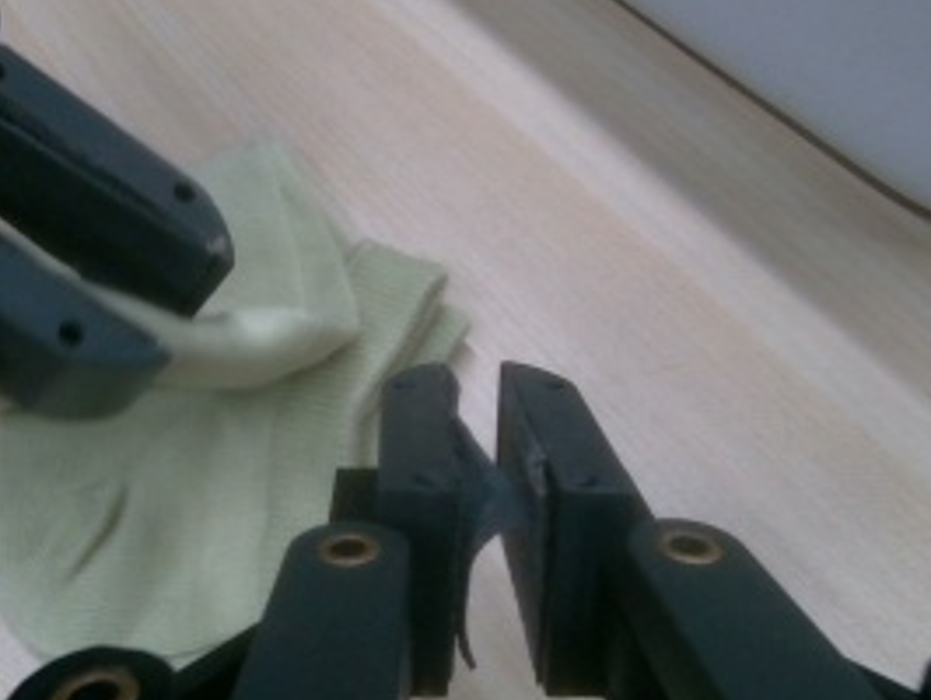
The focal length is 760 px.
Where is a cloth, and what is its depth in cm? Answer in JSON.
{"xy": [152, 502], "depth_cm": 14.7}
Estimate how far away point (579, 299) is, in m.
0.16
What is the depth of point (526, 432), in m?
0.08
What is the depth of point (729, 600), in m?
0.06
